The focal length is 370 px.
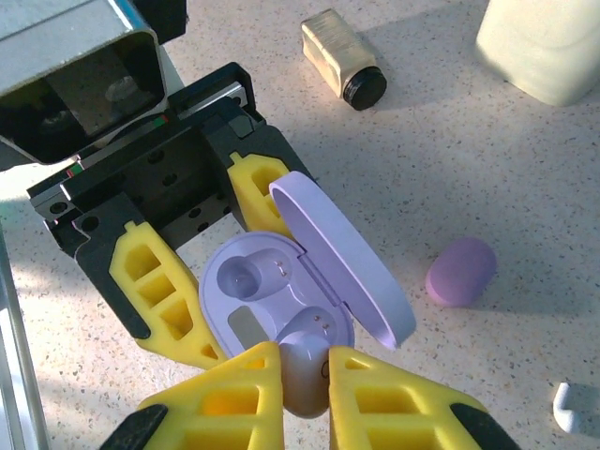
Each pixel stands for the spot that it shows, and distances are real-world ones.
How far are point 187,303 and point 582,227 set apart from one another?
1.102ft

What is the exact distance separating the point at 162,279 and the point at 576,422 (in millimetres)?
291

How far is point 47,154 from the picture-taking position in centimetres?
10.7

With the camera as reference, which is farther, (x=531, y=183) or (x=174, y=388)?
(x=531, y=183)

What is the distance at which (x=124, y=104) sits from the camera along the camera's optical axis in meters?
0.109

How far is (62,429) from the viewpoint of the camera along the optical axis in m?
0.289

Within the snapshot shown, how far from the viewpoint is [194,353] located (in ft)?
0.393

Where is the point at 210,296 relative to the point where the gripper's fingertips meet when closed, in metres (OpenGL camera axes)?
(-0.031, 0.012, -0.028)

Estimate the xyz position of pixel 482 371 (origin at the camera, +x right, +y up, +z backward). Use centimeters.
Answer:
(13.7, -10.8, -27.6)

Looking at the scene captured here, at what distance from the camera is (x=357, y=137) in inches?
14.38

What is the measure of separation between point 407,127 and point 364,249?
30.7cm

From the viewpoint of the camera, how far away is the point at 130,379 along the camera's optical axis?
0.980ft

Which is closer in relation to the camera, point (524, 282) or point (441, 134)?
point (524, 282)

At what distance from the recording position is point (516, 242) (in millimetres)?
310

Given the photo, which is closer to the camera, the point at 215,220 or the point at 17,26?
the point at 17,26

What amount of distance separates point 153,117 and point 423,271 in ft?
0.805

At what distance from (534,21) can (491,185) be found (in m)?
0.142

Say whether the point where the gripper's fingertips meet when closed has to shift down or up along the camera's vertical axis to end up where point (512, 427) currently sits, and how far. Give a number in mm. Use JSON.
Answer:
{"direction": "down", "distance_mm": 108}

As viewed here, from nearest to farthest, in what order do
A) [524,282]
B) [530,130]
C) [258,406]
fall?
[258,406]
[524,282]
[530,130]

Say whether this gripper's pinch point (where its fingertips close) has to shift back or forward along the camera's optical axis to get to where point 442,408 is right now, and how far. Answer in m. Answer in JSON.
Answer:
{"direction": "back", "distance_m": 0.032}

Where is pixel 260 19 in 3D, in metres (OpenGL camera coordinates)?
(-0.050, 0.255, -0.443)

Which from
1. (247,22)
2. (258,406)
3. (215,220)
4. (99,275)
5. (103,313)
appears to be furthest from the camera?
(247,22)

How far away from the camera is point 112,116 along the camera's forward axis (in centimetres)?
11.2

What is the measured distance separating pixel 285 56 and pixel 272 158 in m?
0.325

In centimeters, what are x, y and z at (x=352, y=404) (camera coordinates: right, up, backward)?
(0.9, -3.0, -6.3)

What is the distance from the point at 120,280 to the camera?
120 millimetres

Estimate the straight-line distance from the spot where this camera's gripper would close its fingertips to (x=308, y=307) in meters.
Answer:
0.028
